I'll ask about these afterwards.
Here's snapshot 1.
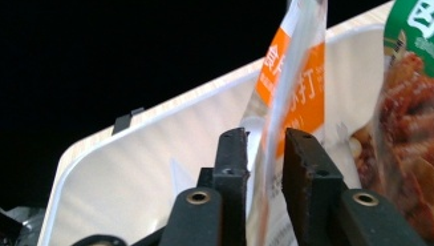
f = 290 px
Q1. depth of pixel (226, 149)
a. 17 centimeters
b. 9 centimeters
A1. b.

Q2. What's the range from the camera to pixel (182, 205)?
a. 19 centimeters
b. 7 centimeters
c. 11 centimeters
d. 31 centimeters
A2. b.

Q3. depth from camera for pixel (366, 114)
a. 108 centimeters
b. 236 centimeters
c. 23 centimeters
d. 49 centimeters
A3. c.

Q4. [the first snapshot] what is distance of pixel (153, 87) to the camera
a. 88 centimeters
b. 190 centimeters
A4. a.

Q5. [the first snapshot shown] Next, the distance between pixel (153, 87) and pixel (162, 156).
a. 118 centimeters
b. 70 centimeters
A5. b.

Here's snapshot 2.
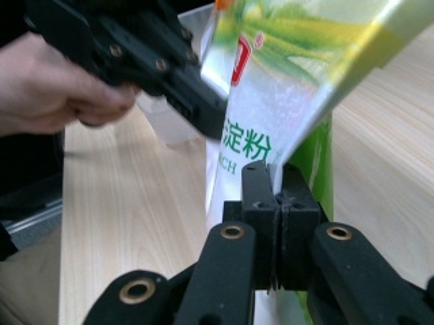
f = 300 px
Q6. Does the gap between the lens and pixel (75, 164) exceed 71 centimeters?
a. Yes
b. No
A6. b.

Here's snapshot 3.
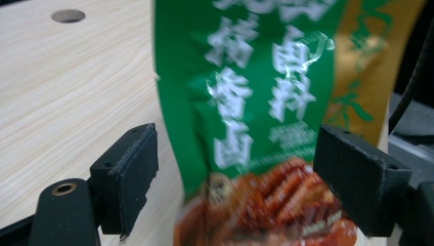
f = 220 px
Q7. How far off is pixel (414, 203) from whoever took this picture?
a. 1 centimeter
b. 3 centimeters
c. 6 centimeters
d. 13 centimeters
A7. c.

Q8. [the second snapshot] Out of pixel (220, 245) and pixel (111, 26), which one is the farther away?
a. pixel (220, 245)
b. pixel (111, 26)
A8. b.

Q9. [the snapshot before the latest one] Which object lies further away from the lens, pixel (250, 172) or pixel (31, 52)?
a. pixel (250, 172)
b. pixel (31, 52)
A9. b.

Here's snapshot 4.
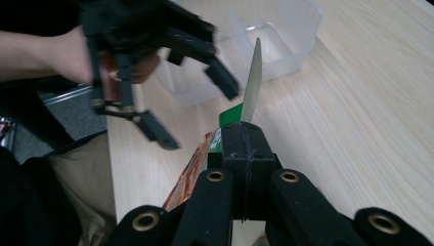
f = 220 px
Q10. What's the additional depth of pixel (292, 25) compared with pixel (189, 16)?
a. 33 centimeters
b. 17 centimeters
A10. b.

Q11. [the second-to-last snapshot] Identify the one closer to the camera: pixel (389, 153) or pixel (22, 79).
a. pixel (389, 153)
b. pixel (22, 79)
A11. b.

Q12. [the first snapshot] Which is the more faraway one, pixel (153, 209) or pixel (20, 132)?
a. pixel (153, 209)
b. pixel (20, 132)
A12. b.

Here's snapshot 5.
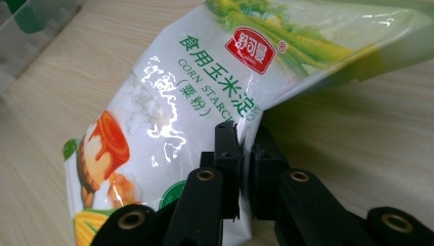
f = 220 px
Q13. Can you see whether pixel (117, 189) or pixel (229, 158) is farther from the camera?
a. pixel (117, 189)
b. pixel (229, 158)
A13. a.

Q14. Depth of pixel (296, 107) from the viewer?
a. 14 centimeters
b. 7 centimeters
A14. a.

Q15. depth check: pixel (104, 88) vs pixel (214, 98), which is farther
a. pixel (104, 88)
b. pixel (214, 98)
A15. a.

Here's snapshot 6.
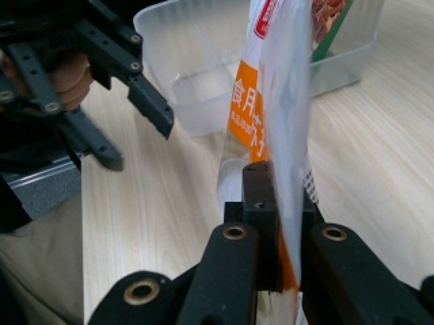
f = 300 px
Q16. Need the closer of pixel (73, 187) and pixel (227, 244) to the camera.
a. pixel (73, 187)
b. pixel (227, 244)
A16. b.

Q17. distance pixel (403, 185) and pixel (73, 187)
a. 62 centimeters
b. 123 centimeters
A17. b.

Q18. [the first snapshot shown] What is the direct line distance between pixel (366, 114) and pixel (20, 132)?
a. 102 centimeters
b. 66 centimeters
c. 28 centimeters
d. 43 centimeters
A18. a.

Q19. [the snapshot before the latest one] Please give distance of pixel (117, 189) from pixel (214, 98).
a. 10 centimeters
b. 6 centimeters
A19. b.

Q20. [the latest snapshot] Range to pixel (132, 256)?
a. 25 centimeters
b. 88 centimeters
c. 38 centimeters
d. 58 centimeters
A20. a.

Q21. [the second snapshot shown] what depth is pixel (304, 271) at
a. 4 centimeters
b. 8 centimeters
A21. b.

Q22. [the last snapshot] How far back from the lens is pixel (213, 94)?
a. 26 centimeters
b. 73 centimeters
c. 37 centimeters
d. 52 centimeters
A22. c.

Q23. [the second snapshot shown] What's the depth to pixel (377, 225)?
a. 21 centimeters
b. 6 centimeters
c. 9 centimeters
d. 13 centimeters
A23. a.

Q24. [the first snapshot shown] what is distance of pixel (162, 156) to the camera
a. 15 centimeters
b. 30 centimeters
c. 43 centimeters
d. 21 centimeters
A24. d.

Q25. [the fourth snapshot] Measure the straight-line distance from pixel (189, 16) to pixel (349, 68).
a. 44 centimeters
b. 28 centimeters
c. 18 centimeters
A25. b.

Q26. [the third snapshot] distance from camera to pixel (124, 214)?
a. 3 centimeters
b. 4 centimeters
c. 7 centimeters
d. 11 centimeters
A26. c.

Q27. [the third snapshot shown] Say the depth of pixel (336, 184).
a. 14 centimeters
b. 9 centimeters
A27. b.

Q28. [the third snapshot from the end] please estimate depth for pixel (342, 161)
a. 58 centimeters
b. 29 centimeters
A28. b.

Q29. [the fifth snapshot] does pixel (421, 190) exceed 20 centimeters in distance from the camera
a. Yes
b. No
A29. b.

